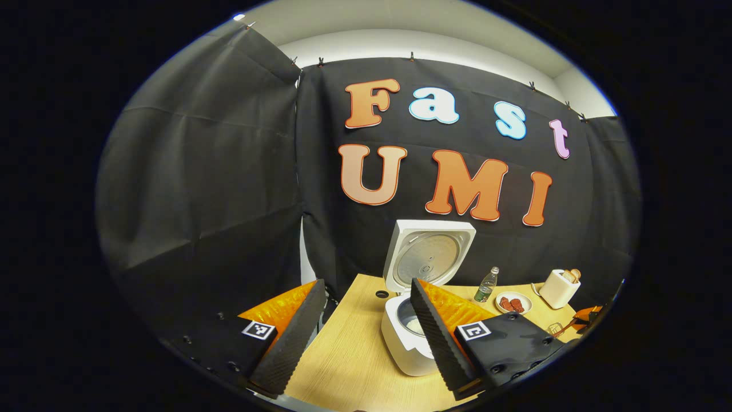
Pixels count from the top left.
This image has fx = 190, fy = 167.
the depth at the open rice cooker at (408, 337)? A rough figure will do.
12 inches.

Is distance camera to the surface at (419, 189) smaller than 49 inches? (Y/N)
Y.

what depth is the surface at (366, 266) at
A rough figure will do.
37 inches.

